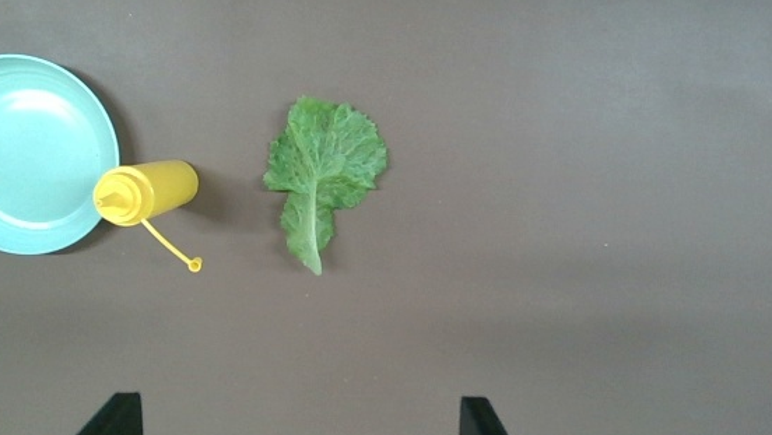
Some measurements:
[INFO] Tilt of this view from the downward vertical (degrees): 10
